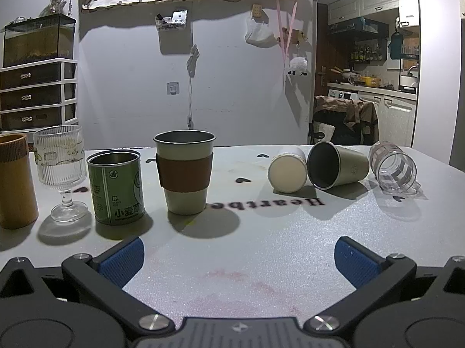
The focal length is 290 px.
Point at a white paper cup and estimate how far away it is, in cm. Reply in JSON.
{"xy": [288, 167], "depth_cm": 45.9}
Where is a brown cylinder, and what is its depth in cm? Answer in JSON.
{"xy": [6, 153], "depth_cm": 27.9}
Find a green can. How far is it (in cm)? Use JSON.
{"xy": [114, 170], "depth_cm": 33.2}
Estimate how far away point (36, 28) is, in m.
0.902
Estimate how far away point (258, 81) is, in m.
1.307
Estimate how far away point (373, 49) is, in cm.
297.9
